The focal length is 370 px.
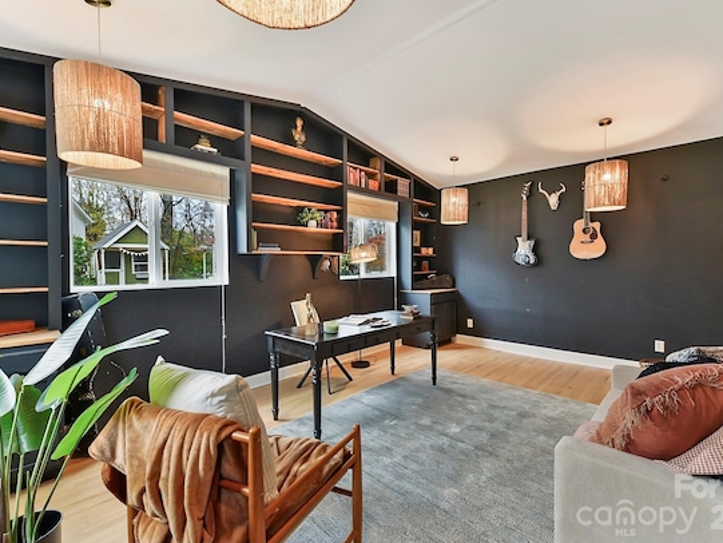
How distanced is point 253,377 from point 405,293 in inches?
96.7

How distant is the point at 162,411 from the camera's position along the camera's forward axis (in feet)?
4.02

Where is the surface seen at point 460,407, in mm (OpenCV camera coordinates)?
(856, 1161, 3134)

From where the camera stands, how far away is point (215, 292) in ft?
11.8

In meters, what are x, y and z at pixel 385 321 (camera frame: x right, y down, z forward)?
(0.23, 0.46, 3.39)

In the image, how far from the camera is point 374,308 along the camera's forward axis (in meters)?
5.19

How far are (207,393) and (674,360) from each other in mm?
2351

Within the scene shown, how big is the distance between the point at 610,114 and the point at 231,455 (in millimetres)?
3871

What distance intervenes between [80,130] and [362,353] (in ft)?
12.6

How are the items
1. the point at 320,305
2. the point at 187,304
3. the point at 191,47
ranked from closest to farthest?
the point at 191,47 → the point at 187,304 → the point at 320,305

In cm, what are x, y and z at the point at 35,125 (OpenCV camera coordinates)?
(-216, -98, 260)

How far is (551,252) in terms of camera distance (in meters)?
4.58

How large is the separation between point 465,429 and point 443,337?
2719 millimetres

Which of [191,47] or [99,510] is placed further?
[191,47]

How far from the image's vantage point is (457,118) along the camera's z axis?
142 inches

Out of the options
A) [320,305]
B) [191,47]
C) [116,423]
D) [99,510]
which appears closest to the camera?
[116,423]

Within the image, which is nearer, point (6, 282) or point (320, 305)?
point (6, 282)

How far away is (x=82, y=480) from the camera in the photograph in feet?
7.52

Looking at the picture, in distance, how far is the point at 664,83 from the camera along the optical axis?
8.89 ft

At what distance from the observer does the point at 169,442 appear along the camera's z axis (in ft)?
3.79

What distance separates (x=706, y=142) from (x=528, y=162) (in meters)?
1.71

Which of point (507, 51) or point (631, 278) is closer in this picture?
point (507, 51)

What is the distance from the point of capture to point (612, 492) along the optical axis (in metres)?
1.21
